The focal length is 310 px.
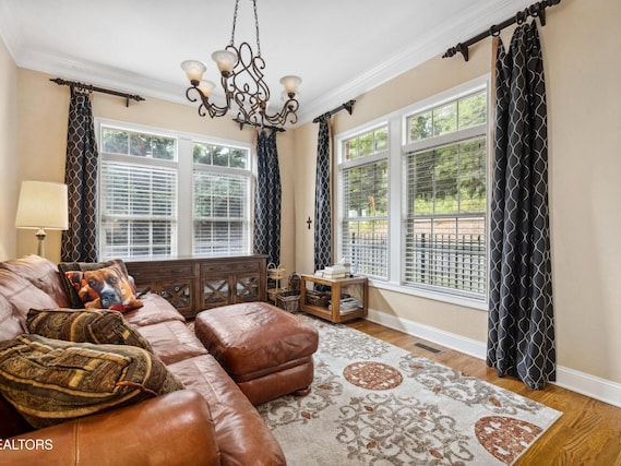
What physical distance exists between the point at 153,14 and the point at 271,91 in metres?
1.74

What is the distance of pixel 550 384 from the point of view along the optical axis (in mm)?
2350

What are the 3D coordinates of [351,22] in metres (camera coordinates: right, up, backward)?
(0.37, 1.89, -2.83)

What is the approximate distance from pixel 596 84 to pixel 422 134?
139 cm

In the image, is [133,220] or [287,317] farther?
[133,220]

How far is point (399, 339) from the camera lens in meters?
3.24

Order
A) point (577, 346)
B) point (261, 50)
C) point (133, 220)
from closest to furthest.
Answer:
point (577, 346) → point (261, 50) → point (133, 220)

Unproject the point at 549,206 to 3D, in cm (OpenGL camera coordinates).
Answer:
(178, 20, -239)

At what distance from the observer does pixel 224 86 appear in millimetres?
2124

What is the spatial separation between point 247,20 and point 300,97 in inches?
69.9

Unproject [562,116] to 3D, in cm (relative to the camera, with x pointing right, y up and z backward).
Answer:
(182, 84, -232)

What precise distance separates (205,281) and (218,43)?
8.65 ft

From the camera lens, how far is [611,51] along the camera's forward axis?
212 cm

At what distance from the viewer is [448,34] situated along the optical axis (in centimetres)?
294

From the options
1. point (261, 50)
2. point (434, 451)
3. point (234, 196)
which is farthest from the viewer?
point (234, 196)

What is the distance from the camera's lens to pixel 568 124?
2.30m

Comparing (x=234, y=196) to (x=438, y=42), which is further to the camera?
(x=234, y=196)

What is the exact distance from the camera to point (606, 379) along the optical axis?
2148mm

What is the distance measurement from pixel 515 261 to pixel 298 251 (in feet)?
10.5

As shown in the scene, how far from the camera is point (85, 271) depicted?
252cm

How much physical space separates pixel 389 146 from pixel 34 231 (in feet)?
13.1

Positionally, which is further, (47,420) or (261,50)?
(261,50)

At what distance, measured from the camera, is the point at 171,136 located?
4.13 metres
